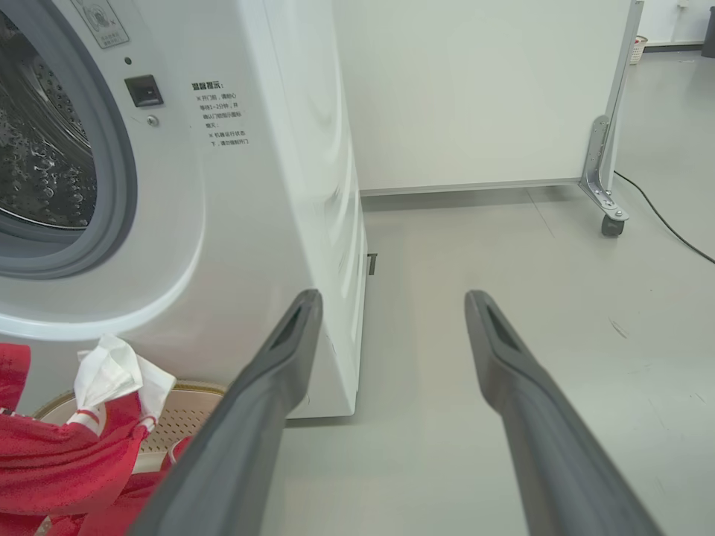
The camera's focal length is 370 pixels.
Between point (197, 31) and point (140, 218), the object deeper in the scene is point (140, 218).
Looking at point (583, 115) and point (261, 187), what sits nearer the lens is point (261, 187).
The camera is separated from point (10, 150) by 54.3 centimeters.
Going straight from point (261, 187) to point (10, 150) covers 51.9 centimeters.
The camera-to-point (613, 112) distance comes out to 76.8 centimeters.
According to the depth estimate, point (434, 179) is 91.2 centimeters from the camera.
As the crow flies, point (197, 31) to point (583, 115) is 83.7 centimeters.
